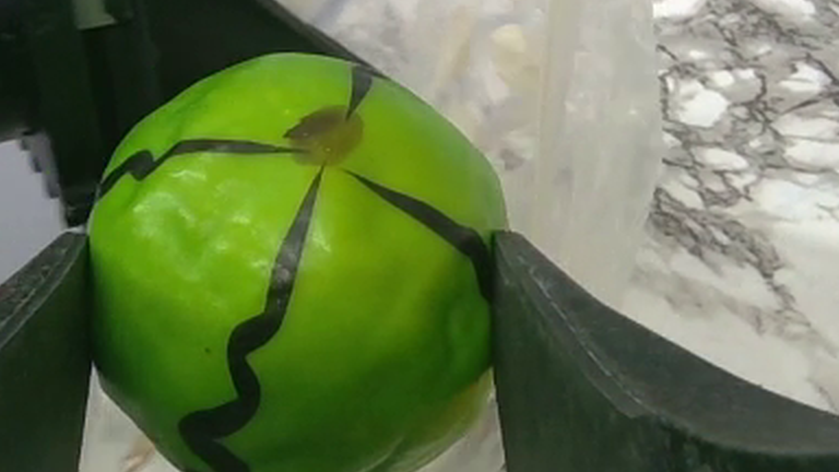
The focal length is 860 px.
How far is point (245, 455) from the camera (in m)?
0.125
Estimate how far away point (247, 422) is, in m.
0.123
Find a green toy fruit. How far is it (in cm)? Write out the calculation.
Pixel: (293, 226)
Opposite edges: (95, 273), (488, 286)
Size in pixels = sqrt((488 - 95)**2 + (286 - 273)**2) = 393 px
Physical size ~ 6.0 cm
Depth = focal length * physical size / size in pixels = 860 * 6.0 / 393 = 13.1 cm
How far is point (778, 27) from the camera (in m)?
0.405
